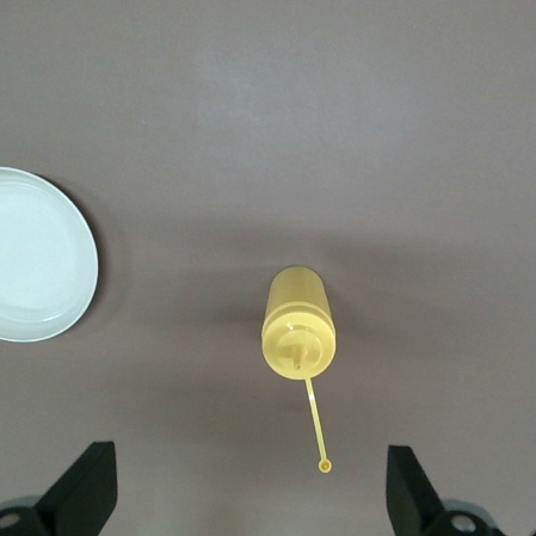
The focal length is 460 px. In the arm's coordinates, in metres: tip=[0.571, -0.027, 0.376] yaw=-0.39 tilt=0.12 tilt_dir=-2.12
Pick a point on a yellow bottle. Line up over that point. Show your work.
Yellow bottle: pixel (297, 331)
Spot straight below the gripper: (279, 264)
Offset right in the image ≈ 0.018 m
Offset up in the image ≈ -0.024 m
Image right, in the arm's axes = (cos(yaw), sin(yaw)) = (cos(-0.39), sin(-0.39)) = (0.925, -0.380)
Image up, in the arm's axes = (-sin(yaw), cos(yaw)) = (0.380, 0.925)
Move = offset right × image right + offset up × image up = 0.018 × (0.925, -0.380) + (-0.024) × (0.380, 0.925) = (0.008, -0.029) m
Target = tip + move = (0.571, -0.027) + (0.008, -0.029) = (0.579, -0.056) m
Distance to move = √(0.008² + (-0.029)²) = 0.030 m
Lined up before moving (within 0.02 m)? 0.030 ≥ 0.02, so no
